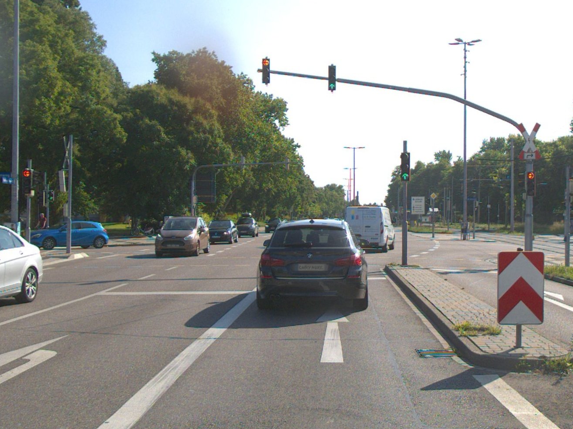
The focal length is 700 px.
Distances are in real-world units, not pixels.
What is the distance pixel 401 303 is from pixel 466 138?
42203 millimetres

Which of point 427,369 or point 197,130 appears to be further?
point 197,130

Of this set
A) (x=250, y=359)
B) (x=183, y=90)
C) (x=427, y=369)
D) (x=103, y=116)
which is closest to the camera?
(x=427, y=369)

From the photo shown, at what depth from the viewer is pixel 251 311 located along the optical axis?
11.6 metres

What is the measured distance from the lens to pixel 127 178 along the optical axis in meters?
55.6

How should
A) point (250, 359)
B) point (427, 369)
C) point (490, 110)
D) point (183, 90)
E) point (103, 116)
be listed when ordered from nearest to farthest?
point (427, 369), point (250, 359), point (490, 110), point (103, 116), point (183, 90)

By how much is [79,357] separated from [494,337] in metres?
4.61

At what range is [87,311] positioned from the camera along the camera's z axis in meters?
12.0

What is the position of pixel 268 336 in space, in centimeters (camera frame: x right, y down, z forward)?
(-24, 152, 926)

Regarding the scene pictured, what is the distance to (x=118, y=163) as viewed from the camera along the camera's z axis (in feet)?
186

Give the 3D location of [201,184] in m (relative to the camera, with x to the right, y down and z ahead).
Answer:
(-7.43, -2.53, 62.71)

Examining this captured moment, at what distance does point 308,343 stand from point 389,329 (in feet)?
5.24

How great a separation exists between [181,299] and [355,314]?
4002 mm

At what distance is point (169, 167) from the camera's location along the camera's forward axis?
53.3 meters

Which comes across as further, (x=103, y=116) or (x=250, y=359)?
(x=103, y=116)

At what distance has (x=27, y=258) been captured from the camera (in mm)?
13723

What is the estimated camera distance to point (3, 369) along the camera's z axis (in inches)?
292

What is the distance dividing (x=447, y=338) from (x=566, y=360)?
2.07 m

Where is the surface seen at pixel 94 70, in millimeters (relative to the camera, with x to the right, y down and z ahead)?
(-13892, -9982, 52223)

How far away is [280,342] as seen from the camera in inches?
340

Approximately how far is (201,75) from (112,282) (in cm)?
5043

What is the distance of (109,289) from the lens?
15.9 m

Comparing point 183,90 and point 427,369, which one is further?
point 183,90
